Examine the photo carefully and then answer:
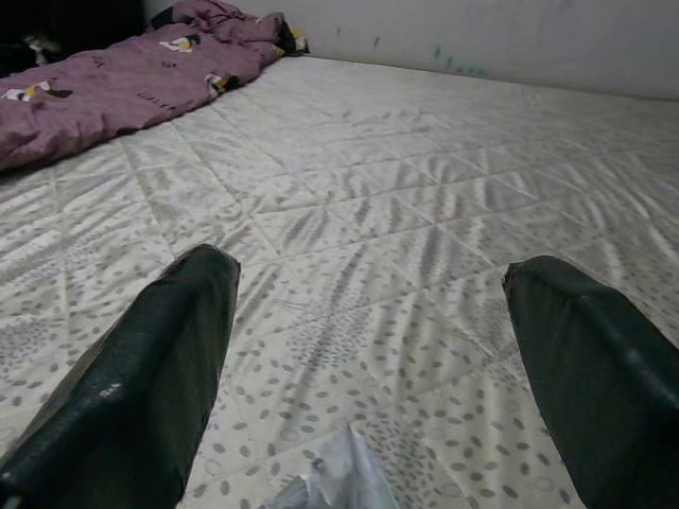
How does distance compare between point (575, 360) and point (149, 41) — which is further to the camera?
point (149, 41)

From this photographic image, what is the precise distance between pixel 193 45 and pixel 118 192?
0.808 meters

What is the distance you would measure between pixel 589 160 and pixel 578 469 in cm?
83.1

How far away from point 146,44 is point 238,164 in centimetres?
76.1

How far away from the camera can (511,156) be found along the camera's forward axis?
2.503ft

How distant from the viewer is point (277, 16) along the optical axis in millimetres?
1294

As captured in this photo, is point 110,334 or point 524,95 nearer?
point 110,334

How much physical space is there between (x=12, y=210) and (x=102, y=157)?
0.173m

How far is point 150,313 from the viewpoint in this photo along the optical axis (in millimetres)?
66

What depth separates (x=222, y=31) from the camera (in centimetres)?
132.7

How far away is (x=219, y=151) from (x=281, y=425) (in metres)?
0.522

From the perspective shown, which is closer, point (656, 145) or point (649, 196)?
point (649, 196)

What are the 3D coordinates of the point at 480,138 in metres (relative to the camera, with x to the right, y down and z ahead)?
(0.273, -0.214, 0.832)

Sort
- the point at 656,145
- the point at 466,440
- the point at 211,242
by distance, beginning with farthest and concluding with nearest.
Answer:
1. the point at 656,145
2. the point at 211,242
3. the point at 466,440

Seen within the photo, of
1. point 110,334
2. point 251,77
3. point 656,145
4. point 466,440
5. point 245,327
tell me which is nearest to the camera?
point 110,334

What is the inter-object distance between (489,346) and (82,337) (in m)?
0.339

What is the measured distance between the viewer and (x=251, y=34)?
1.303 metres

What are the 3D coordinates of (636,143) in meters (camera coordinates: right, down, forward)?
(0.602, -0.213, 0.869)

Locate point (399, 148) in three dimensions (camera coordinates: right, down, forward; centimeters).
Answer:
(10.5, -17.5, 75.4)

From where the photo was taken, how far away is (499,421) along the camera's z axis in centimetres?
30.5

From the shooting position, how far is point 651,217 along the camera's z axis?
23.61 inches

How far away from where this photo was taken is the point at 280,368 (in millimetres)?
332

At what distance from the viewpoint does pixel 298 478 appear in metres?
0.257
